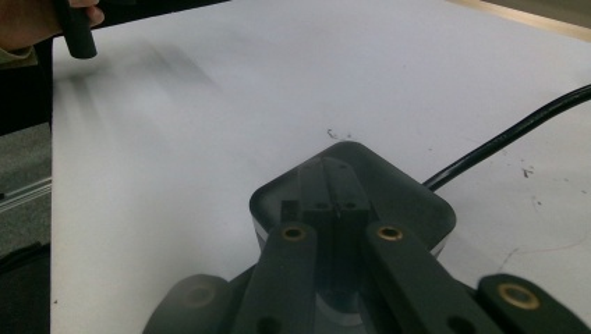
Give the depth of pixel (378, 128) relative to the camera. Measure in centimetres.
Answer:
23.3 cm
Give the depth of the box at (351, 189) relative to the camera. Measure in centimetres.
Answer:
8.5 cm
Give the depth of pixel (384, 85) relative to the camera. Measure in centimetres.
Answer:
27.5 cm
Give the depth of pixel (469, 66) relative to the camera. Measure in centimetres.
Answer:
28.8 cm
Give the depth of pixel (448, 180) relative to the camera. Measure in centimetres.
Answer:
16.0 cm
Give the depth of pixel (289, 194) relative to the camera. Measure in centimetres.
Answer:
10.0 cm
